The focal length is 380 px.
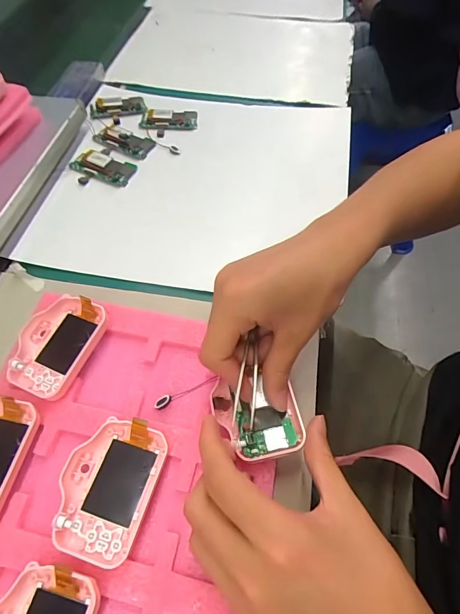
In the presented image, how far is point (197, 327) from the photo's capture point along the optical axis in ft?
1.070

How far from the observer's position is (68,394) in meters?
0.295

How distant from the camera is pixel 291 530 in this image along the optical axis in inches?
7.53

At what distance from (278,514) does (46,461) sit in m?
0.176

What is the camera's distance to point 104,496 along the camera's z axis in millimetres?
256

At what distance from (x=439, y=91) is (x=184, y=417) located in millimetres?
978

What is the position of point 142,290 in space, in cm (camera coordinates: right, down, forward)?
(-8.3, -1.5, 36.1)

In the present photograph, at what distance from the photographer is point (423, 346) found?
1.155 meters

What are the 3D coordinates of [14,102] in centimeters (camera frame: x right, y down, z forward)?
(-22.2, -21.0, 38.8)

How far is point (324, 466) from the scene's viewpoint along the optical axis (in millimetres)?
242

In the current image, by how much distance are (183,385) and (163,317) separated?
6.2cm

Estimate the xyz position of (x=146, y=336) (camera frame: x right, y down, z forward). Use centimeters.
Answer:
(-7.1, 2.6, 32.4)

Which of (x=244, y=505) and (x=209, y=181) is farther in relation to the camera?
(x=209, y=181)

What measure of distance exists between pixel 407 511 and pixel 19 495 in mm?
324

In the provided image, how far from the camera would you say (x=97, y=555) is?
0.774 feet

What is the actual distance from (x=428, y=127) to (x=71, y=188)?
0.944 metres

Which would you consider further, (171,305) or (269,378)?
(171,305)

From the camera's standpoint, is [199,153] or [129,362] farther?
[199,153]

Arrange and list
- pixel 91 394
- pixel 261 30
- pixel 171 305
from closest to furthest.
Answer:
1. pixel 91 394
2. pixel 171 305
3. pixel 261 30

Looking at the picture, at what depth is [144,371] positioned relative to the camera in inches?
12.34

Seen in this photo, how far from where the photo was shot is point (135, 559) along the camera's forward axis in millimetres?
245

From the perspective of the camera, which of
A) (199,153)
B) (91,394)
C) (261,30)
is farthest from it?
(261,30)

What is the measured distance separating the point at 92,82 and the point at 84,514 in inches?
20.94
